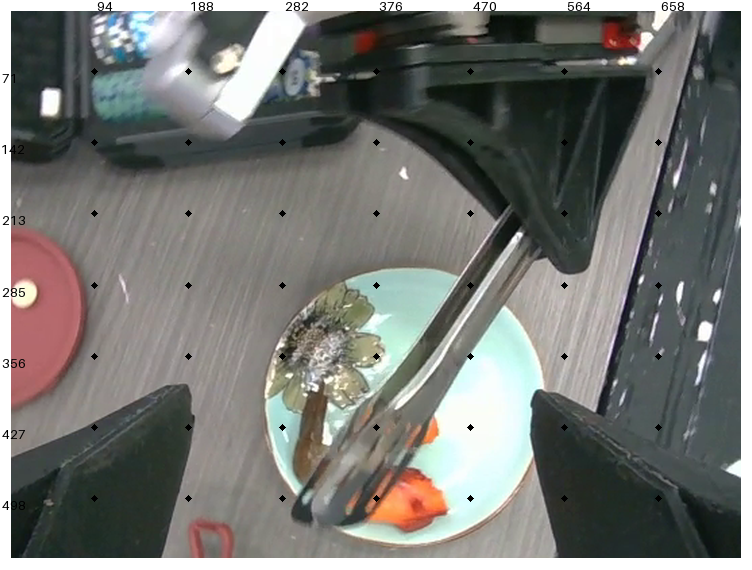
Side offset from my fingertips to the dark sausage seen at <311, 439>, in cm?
Left by 3.9 cm.
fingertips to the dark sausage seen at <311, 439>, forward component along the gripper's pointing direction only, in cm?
12.4 cm.
